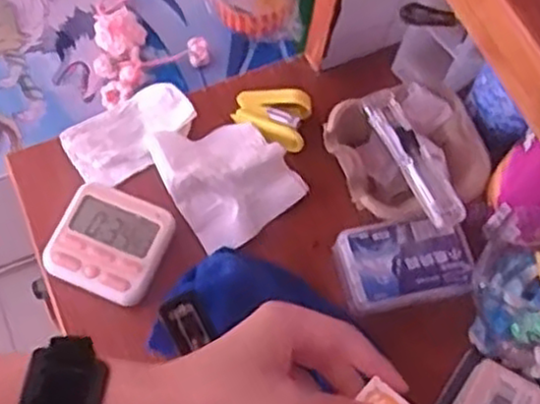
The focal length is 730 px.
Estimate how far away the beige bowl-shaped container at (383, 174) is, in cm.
56.1
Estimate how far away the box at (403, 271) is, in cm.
52.5
